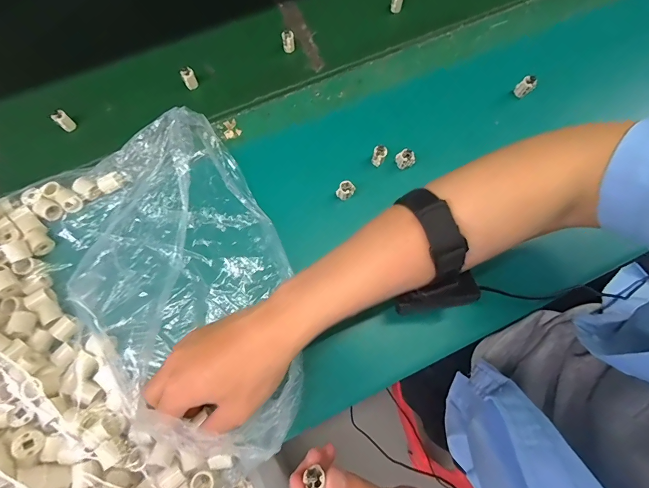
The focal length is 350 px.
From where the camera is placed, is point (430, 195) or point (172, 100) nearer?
point (430, 195)

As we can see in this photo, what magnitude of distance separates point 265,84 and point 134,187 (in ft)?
0.69

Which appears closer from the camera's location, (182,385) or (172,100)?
(182,385)

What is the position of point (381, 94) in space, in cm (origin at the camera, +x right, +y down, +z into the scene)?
(7.3, -19.2, 44.2)

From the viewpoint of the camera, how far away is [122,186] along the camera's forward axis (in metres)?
0.38

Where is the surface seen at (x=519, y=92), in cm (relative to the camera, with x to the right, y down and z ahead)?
(23.9, -18.6, 42.3)

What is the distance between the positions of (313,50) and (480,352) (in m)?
0.46

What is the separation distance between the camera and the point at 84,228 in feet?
1.18

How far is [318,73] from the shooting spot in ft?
1.46

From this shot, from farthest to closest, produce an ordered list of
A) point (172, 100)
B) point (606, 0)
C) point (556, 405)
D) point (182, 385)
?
point (606, 0)
point (172, 100)
point (556, 405)
point (182, 385)

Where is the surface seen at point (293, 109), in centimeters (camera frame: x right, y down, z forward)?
(-3.8, -16.5, 42.4)

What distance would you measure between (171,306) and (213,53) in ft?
1.08

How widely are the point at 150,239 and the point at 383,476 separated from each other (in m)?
0.64

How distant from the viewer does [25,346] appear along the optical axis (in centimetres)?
30.8

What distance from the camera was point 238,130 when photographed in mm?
412

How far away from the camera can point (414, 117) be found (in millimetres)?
464

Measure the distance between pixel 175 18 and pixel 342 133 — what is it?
1.514 ft

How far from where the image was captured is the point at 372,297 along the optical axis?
263mm

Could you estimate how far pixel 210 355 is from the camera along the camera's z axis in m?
0.26

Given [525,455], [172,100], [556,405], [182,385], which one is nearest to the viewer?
[525,455]

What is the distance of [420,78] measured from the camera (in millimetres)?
456

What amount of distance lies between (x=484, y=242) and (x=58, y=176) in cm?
42.7
